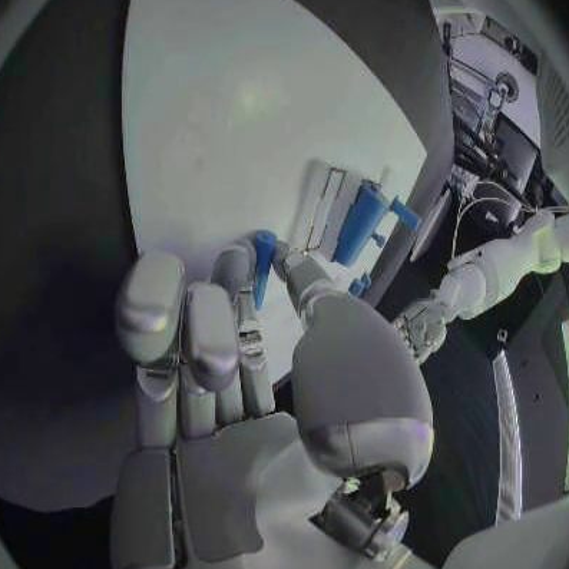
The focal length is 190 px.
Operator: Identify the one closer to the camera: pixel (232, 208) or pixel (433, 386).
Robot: pixel (232, 208)
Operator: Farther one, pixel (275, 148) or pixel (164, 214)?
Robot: pixel (275, 148)
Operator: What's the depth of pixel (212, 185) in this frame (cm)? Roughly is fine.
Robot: 9 cm
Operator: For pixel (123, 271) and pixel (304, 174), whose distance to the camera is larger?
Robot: pixel (304, 174)
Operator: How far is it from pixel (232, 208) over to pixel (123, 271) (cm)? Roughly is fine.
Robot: 6 cm
